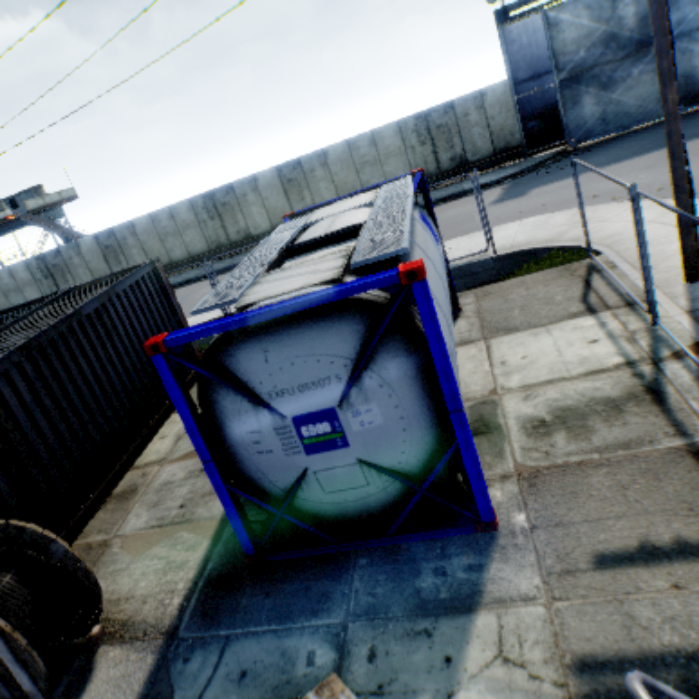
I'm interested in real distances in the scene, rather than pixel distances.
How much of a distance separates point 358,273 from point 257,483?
8.73 feet

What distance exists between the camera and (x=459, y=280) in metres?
15.5

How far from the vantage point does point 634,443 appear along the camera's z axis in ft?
22.9

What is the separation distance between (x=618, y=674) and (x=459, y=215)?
1851 cm

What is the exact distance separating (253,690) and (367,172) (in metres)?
25.2

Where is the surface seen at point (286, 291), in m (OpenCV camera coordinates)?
(-0.70, -0.62, 6.18)

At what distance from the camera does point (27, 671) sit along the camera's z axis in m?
5.23

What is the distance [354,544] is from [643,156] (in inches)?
750

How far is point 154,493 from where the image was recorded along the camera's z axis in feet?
30.3

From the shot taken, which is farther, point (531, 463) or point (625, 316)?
point (625, 316)

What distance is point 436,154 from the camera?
27051mm

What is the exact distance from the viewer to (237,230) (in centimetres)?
2947

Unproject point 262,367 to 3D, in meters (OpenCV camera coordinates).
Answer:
(-0.92, 0.19, 5.96)

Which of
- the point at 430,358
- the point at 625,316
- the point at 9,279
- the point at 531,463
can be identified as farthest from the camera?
the point at 9,279

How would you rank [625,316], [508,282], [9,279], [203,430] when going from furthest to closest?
[9,279] > [508,282] > [625,316] > [203,430]

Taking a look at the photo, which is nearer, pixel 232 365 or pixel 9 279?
pixel 232 365

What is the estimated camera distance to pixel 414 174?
1130cm

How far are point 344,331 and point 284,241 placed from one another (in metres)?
3.98

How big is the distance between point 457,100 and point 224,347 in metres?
23.6

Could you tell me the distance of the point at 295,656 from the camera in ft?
18.1

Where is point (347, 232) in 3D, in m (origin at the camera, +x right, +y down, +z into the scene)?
(-0.06, -1.71, 8.44)

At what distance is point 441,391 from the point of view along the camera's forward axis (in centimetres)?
596

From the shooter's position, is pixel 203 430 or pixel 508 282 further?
pixel 508 282
